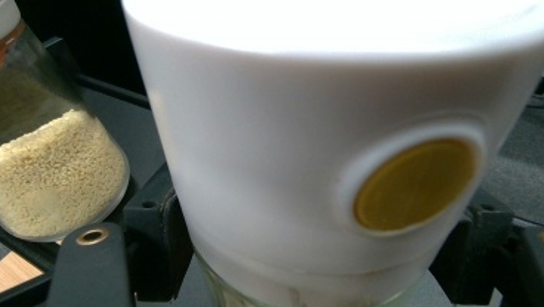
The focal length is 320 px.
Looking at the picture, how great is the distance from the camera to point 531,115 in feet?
5.32

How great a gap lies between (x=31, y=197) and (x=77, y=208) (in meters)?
0.02

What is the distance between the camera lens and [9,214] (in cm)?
13.1

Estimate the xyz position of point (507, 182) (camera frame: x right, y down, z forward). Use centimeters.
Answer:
(98.1, 12.0, 132.5)

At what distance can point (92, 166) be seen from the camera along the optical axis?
5.54 inches

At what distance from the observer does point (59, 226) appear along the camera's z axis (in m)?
0.14

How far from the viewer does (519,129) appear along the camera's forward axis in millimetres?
1554

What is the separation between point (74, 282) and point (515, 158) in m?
1.77

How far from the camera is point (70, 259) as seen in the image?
6.0 cm

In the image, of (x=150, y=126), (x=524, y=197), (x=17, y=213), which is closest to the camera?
(x=17, y=213)

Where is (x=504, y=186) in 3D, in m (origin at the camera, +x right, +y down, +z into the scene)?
(0.957, 0.137, 1.310)

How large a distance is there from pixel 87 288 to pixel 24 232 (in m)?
0.12

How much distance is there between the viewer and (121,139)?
0.705ft

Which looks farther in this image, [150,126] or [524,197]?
[524,197]

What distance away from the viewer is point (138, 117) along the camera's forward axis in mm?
228

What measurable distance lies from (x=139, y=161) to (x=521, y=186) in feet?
5.15
